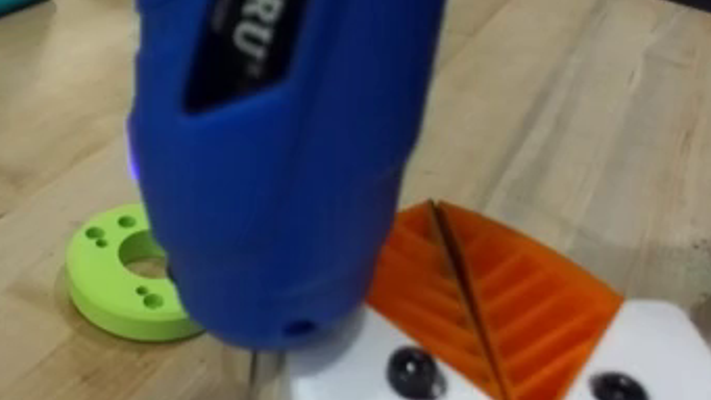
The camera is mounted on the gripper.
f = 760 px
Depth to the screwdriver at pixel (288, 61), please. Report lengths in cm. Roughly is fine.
9 cm
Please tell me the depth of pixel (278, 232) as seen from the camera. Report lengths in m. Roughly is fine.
0.09 m
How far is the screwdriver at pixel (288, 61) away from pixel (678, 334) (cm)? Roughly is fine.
9 cm
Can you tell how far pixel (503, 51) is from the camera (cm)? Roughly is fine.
71 cm
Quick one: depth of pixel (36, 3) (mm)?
613 mm
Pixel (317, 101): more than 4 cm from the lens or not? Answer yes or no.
Yes
